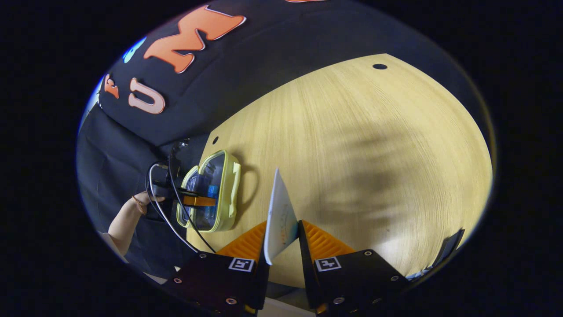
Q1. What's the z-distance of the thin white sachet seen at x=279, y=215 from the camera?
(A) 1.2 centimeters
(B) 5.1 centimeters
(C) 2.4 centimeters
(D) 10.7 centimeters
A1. D

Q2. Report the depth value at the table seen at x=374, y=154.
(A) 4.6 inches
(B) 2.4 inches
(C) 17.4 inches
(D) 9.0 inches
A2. D

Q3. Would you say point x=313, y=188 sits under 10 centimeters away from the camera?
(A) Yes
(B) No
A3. B

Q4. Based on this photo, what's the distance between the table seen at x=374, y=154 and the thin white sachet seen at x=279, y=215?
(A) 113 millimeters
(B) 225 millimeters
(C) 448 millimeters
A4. B

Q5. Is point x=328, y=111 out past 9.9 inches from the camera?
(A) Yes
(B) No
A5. A

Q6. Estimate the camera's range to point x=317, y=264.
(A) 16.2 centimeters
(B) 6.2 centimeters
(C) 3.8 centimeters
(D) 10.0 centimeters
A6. B

